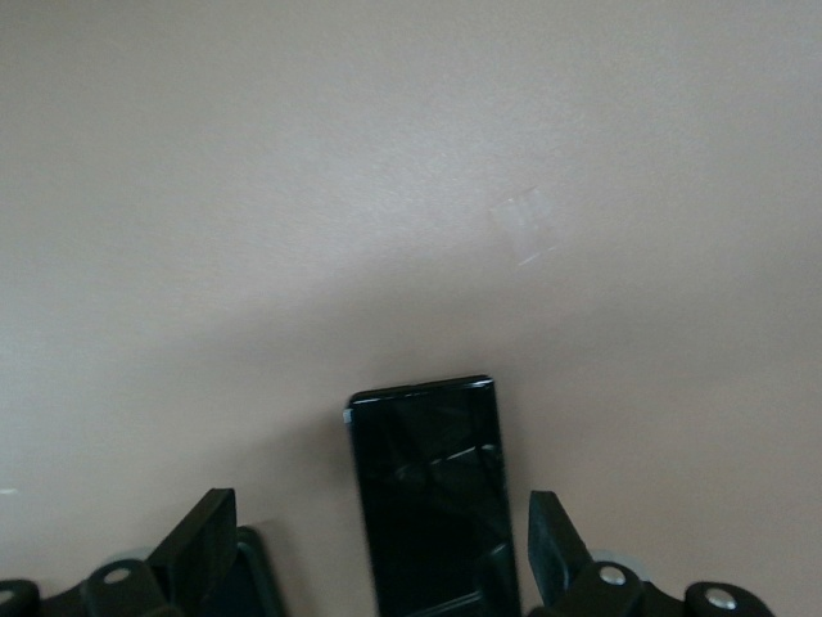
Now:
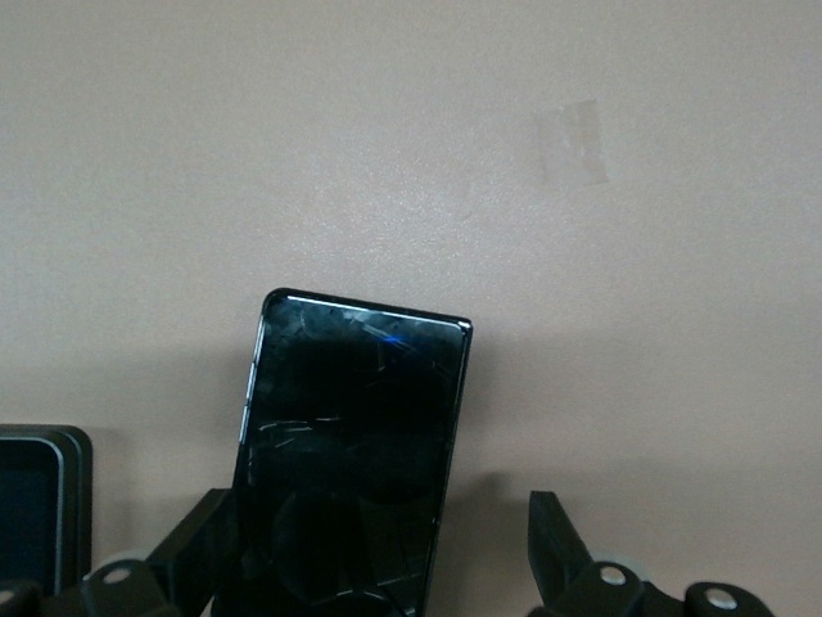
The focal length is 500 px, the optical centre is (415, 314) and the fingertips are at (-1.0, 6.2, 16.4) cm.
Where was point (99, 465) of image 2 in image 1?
[272, 548]
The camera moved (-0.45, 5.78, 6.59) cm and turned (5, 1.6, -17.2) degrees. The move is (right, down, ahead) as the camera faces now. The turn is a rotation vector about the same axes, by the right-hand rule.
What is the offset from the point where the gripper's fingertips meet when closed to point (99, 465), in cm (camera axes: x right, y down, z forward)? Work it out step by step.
Same point in image 1: (272, 548)
Lens distortion: small
Without the rotation = (272, 548) rotated by (-5, -1.6, 17.2) degrees = (177, 547)
Disparity in y = 547 - 465 = 82 px
Pixels from centre = 547 - 314 = 233 px
Depth = (focal length * move down - pixels from centre * move ahead) / disparity = (500 * 5.78 - 233 * 6.59) / 82 = (2890 - 1535.47) / 82 = 1354.53 / 82 = 16.5 cm
Right of the camera ≈ -10.6 cm
Down from the camera ≈ 5.1 cm
From the fingertips = (right, down, depth) - fingertips = (-10.6, 5.1, 16.5) - (-1.0, 6.2, 16.4) = (-9.6, -1.1, 0.1) cm
Would closing now pinch that exact spot? no
